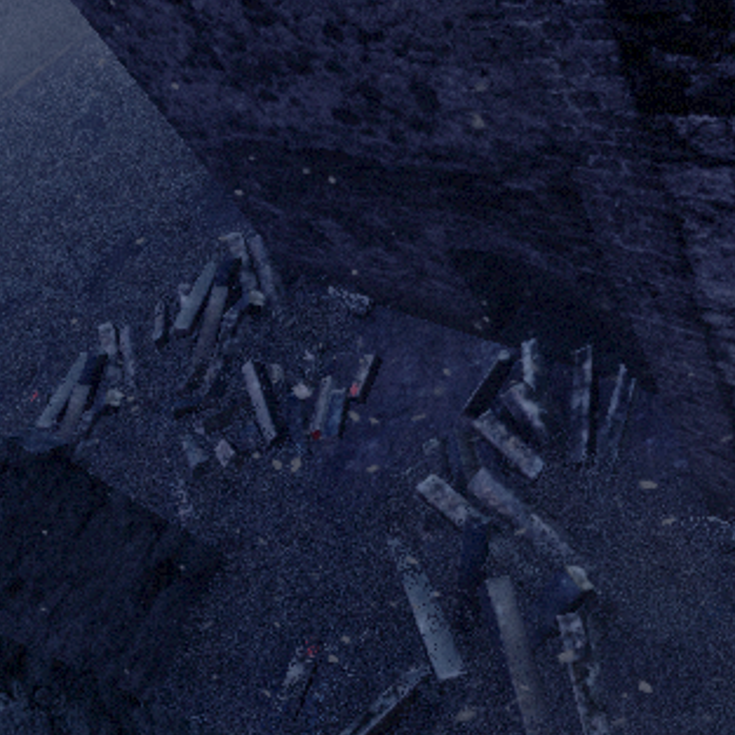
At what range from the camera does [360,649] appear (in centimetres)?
565

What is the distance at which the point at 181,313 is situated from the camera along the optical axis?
941 cm

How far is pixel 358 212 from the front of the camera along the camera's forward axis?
265 inches

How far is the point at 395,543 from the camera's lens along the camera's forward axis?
19.7 ft

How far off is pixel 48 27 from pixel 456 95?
24.3 metres

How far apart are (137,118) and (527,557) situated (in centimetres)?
1303

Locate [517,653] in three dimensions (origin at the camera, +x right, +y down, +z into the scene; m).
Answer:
(0.97, 1.76, 4.89)

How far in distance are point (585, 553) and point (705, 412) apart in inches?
67.1

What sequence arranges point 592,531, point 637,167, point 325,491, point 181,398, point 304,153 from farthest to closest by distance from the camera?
point 181,398 → point 325,491 → point 304,153 → point 592,531 → point 637,167

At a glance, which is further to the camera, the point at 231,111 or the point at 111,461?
the point at 111,461

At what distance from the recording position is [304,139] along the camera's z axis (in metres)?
6.19

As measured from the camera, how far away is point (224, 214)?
11.7 m

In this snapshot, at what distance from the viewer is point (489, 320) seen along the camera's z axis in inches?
272

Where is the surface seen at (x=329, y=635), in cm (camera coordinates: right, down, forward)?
(-24, 200, 614)

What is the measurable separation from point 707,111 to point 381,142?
3.39m

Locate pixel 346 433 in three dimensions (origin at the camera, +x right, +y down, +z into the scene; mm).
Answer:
(-162, 596, 7523)

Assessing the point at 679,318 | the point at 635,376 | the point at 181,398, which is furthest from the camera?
the point at 181,398

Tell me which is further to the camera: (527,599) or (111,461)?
(111,461)

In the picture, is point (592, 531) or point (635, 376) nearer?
point (592, 531)

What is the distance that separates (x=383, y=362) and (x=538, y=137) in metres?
3.97

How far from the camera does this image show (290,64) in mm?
5309

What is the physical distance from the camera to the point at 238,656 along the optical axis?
6227mm

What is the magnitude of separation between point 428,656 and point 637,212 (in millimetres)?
3455
